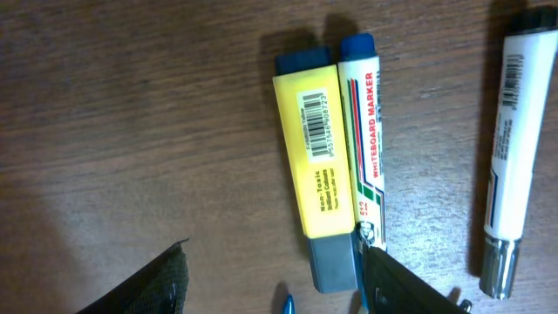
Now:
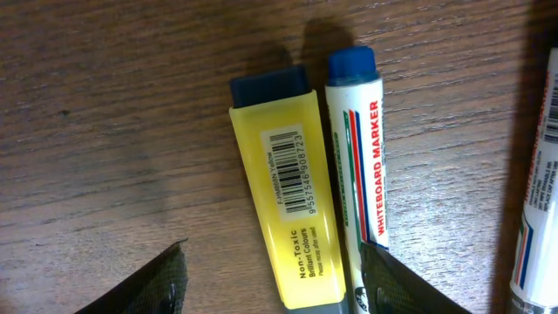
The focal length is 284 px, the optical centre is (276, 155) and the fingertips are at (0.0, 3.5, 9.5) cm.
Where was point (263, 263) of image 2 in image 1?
[287, 208]
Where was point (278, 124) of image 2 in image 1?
[309, 87]
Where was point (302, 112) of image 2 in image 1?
[326, 78]
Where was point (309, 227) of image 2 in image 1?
[329, 168]
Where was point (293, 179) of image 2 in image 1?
[318, 129]
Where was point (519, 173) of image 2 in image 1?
[487, 134]
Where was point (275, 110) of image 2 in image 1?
[307, 76]
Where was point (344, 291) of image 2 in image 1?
[354, 223]
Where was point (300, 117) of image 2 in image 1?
[325, 82]
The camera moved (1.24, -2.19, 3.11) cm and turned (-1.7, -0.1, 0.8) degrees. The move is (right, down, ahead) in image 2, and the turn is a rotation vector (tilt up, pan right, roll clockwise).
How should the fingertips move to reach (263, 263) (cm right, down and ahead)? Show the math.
In image 1: (287, 208)
Lens distortion: small
Without the rotation = (287, 208) rotated by (1.7, 0.1, -0.8) degrees = (288, 199)
Parallax in y = 199 - 263 = -64 px
Pixels from centre = 199 - 155 = 44 px
Depth = (focal length * move down - pixels from centre * move ahead) / parallax = (284 * (-2.19) - 44 * 3.11) / (-64) = (-621.96 - 136.84) / (-64) = -758.8 / (-64) = 11.9 cm
Right of the camera = (x - centre x) * depth / focal length = (263 - 276) * 11.9 / 284 = -0.5 cm
Down from the camera = (y - centre y) * depth / focal length = (263 - 155) * 11.9 / 284 = 4.5 cm
From the fingertips = (right, down, depth) - fingertips = (-0.5, 4.5, 11.9) - (0.0, 3.5, 9.5) = (-0.5, 1.0, 2.4) cm
Would the fingertips close on that exact spot? no
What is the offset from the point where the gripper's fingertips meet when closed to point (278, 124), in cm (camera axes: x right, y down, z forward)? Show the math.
In image 1: (309, 87)
Lens distortion: small
Without the rotation = (309, 87) rotated by (1.7, 0.1, -0.8) degrees = (309, 78)
Parallax in y = 78 - 124 = -46 px
Pixels from centre = 78 - 155 = -77 px
Depth = (focal length * move down - pixels from centre * move ahead) / parallax = (284 * (-2.19) - (-77) * 3.11) / (-46) = (-621.96 - (-239.47)) / (-46) = -382.49 / (-46) = 8.3 cm
Right of the camera = (x - centre x) * depth / focal length = (278 - 276) * 8.3 / 284 = 0.1 cm
Down from the camera = (y - centre y) * depth / focal length = (124 - 155) * 8.3 / 284 = -0.9 cm
From the fingertips = (right, down, depth) - fingertips = (0.1, -0.9, 8.3) - (0.0, 3.5, 9.5) = (0.1, -4.4, -1.2) cm
Would the fingertips close on that exact spot? no
